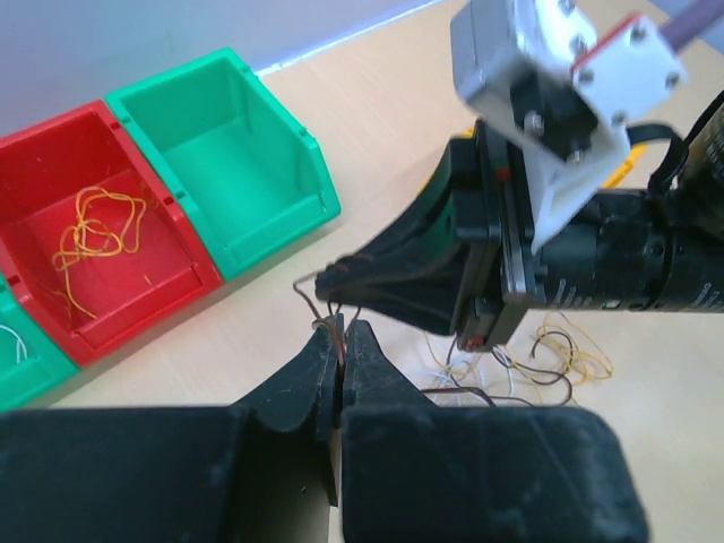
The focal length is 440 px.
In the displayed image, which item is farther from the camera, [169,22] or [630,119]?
[169,22]

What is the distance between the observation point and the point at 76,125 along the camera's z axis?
35.6 cm

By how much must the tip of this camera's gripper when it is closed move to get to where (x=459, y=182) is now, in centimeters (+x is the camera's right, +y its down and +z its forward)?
(4.3, -5.4, 2.6)

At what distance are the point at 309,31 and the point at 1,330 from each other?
426 mm

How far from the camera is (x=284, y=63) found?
512mm

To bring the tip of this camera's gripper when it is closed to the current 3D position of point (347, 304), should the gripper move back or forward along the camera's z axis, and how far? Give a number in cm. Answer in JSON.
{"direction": "forward", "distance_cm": 10.0}

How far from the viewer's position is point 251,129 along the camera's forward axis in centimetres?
44.2

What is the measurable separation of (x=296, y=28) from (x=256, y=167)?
0.18 meters

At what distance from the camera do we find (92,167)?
39.3 cm

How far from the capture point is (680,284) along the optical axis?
0.581 feet

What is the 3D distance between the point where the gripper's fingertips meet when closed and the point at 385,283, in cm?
7.7

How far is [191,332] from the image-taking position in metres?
0.37

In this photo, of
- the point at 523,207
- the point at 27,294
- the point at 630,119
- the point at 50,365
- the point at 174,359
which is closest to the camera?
the point at 630,119

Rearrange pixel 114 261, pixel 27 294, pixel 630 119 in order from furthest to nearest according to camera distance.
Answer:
pixel 114 261
pixel 27 294
pixel 630 119

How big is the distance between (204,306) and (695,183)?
34.4 centimetres

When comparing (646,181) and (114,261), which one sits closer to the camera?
(114,261)

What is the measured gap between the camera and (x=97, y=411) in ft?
0.11

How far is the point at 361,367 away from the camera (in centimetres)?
9.8

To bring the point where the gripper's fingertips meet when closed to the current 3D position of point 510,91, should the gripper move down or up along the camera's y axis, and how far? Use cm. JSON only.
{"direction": "up", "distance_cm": 6.9}

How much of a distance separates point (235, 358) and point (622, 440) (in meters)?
0.33

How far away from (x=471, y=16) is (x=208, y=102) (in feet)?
1.15

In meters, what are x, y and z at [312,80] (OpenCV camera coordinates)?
(-0.060, -0.226, 0.505)

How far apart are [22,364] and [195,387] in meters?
0.12

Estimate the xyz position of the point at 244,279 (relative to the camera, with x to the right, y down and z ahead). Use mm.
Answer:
(-107, 2, 392)

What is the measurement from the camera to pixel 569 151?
129 millimetres

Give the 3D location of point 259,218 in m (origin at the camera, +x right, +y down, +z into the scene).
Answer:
(-0.100, -0.056, 0.418)
